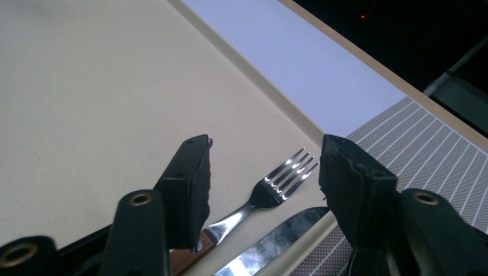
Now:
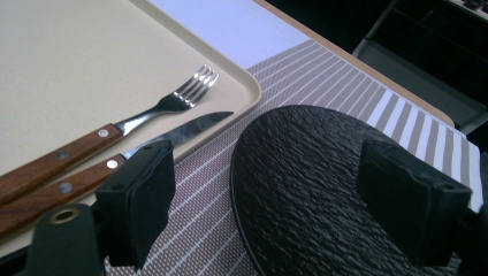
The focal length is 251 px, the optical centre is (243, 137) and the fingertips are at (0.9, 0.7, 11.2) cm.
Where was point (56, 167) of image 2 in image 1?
out of view
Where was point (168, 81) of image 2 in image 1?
[259, 161]
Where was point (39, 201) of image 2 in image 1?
out of view
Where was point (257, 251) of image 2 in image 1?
out of view
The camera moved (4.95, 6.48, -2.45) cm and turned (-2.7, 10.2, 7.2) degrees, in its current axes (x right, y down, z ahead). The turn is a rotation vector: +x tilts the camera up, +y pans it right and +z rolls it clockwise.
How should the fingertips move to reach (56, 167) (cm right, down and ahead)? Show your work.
Same point in image 1: out of view, so can't triangulate
Estimated depth ~ 14.6 cm
Right of the camera = (x - centre x) * depth / focal length = (56 - 243) * 14.6 / 251 = -10.9 cm
Down from the camera = (y - centre y) * depth / focal length = (167 - 137) * 14.6 / 251 = 1.7 cm
From the fingertips = (right, down, depth) - fingertips = (-10.9, 1.7, 14.6) - (0.9, 0.7, 11.2) = (-11.8, 1.0, 3.4) cm
Would the fingertips close on that exact spot? no
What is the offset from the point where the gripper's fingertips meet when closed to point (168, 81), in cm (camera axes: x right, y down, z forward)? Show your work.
Same point in image 1: (259, 161)
Lens distortion: small
Without the rotation = (259, 161) rotated by (2.7, -10.2, -7.2) degrees = (216, 150)
Parallax in y = 150 - 81 = 69 px
Pixels from centre = 150 - 137 = 13 px
Depth = (focal length * move down - pixels from centre * move ahead) / parallax = (251 * 6.48 - 13 * (-2.45)) / 69 = (1626.48 - (-31.85)) / 69 = 1658.33 / 69 = 24.0 cm
Right of the camera = (x - centre x) * depth / focal length = (168 - 243) * 24.0 / 251 = -7.2 cm
Down from the camera = (y - centre y) * depth / focal length = (81 - 137) * 24.0 / 251 = -5.4 cm
From the fingertips = (right, down, depth) - fingertips = (-7.2, -5.4, 24.0) - (0.9, 0.7, 11.2) = (-8.1, -6.1, 12.8) cm
Would the fingertips close on that exact spot? no
